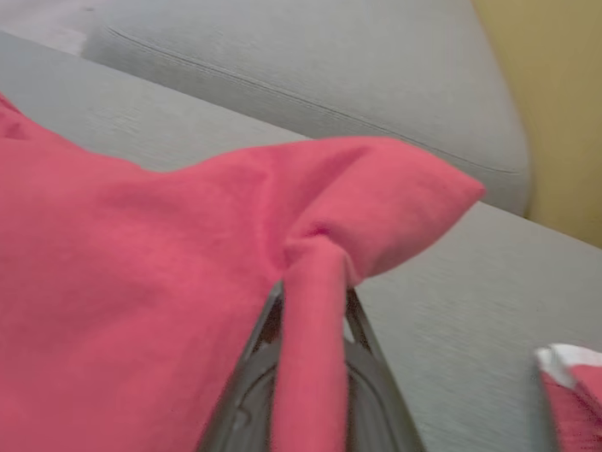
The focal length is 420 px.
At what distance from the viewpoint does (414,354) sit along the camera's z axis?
7.57 inches

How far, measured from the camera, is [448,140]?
0.469 meters

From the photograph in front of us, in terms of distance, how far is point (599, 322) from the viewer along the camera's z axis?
0.257m

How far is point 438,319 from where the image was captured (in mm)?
213

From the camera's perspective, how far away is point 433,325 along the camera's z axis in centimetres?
20.9

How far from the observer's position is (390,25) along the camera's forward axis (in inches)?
23.81

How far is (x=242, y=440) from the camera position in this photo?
0.061 metres

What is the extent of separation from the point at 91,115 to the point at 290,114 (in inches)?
9.09

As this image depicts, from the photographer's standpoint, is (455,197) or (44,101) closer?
(455,197)

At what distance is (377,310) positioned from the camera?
0.670ft

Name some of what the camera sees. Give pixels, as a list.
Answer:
- cloth [14, 299]

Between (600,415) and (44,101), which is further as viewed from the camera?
(44,101)

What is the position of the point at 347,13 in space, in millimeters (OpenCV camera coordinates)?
(63, -284, 584)

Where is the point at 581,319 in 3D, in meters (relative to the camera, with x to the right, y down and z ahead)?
(0.174, 0.058, 0.253)

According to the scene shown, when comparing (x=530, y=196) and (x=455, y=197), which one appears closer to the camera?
(x=455, y=197)

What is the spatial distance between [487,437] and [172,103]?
0.286 meters

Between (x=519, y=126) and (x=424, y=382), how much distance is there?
473 millimetres

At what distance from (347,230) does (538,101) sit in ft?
2.095
